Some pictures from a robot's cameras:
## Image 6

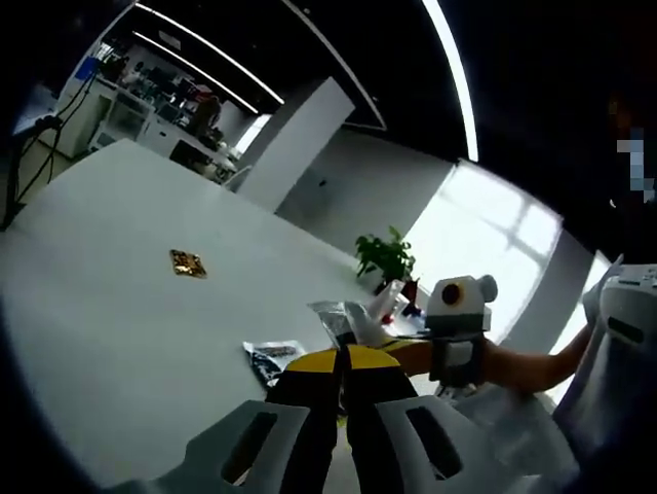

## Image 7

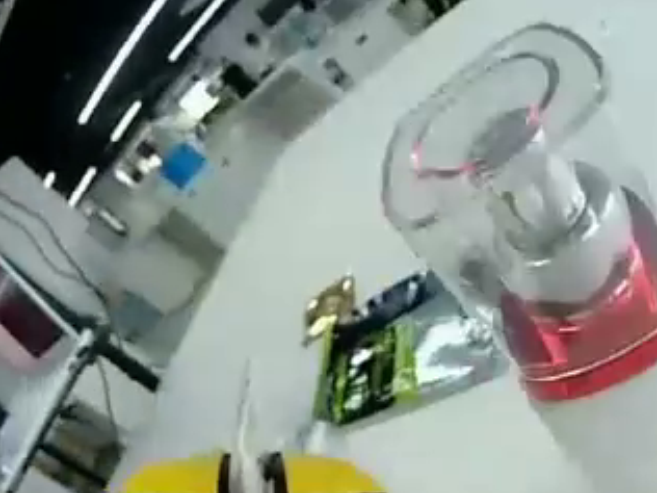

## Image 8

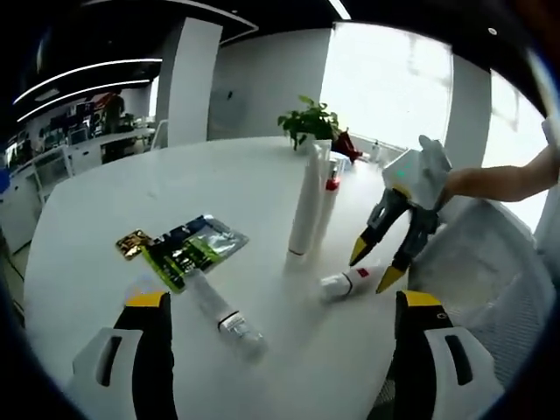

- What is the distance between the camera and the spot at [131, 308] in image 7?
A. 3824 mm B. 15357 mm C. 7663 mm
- A.
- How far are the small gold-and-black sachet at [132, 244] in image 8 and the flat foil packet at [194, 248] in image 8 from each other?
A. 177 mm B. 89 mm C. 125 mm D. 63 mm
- C.
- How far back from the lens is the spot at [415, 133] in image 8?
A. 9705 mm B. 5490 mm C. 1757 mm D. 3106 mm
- C.
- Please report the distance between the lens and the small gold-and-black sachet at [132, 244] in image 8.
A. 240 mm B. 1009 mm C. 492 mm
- A.
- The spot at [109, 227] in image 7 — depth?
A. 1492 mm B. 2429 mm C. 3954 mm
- C.
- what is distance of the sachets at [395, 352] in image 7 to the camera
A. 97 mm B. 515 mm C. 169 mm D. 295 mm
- D.
